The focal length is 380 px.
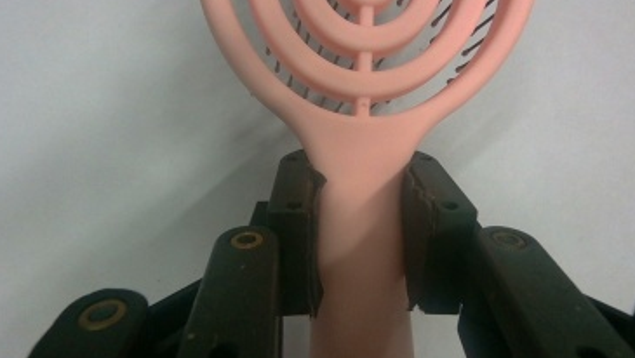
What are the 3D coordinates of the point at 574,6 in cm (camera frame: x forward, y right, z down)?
(13.3, 9.3, -6.2)

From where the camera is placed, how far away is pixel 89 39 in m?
0.131

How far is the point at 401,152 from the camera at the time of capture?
0.079 metres

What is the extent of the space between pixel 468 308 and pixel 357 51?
5.2 centimetres

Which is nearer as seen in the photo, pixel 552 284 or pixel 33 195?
pixel 552 284

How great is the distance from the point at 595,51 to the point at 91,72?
0.178m

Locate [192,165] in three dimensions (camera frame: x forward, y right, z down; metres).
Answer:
(0.127, -0.042, -0.004)

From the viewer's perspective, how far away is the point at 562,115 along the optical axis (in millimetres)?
129

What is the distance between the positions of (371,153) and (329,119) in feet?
0.037

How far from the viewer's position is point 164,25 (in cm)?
13.1

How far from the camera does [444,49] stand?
76 millimetres

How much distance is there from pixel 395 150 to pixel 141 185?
0.090 meters

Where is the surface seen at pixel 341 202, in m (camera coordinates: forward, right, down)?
(0.078, 0.005, 0.005)

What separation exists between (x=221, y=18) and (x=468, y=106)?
0.092m

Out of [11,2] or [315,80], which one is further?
[11,2]

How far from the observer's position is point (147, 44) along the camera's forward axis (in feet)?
0.429

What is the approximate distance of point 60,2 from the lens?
13.2 centimetres

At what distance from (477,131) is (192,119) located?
9.8 cm

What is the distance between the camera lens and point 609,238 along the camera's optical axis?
0.126 meters

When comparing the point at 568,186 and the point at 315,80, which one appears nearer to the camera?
the point at 315,80

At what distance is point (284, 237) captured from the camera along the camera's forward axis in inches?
2.66
